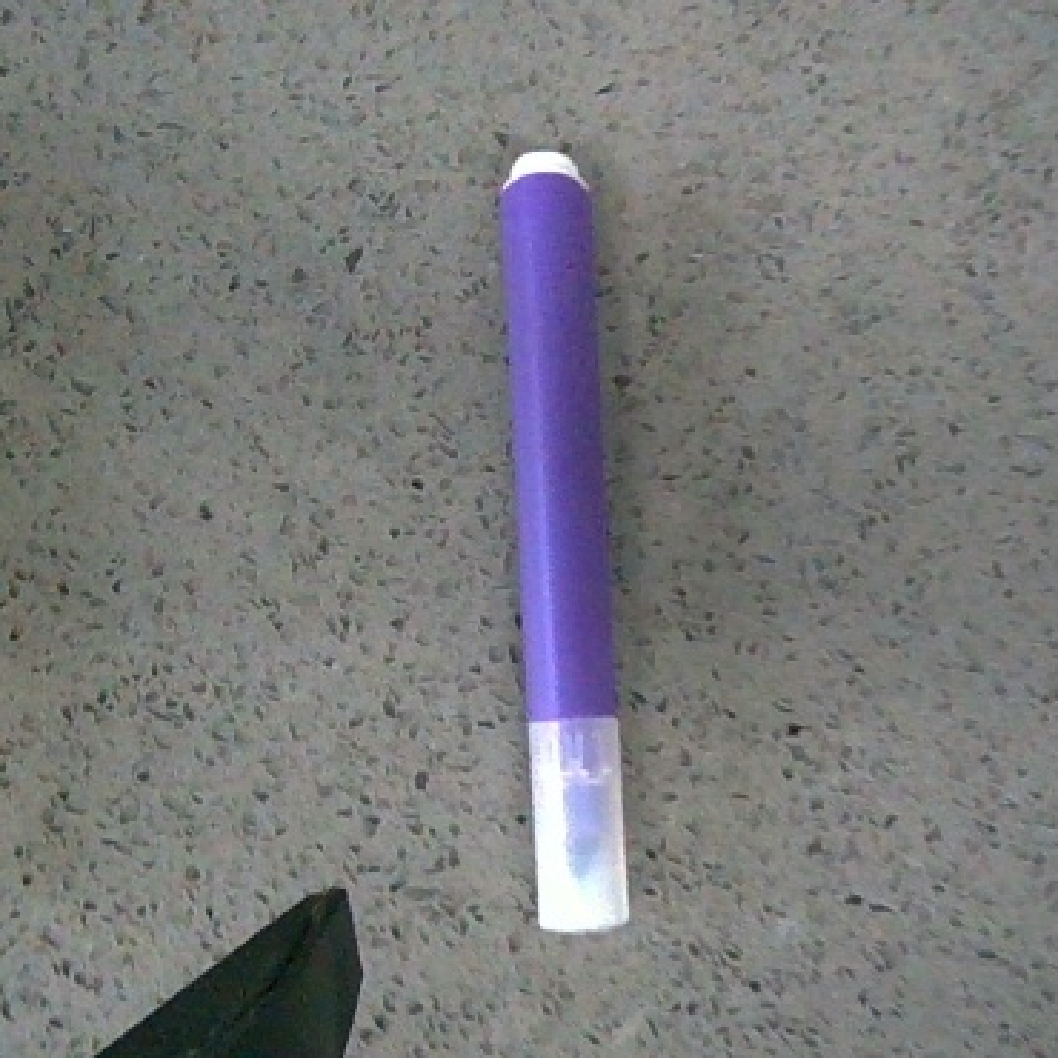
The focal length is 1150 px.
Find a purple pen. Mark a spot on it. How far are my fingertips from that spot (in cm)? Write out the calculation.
Where the fingertips would meet: pixel (803, 941), depth ≈ 10.2 cm
Purple pen: pixel (564, 513), depth ≈ 19.2 cm
Ahead = object depth - fingertip depth = 19.2 - 10.2 = 9.0 cm
Right of the fingertips ≈ -3.2 cm
Down from the fingertips ≈ -5.3 cm
Straight-line distance = √(ahead² + right² + down²) = √(9.0² + (-3.2)² + (-5.3)²) = 10.9 cm
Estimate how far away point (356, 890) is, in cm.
19.1
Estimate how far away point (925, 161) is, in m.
0.218
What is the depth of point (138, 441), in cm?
19.3
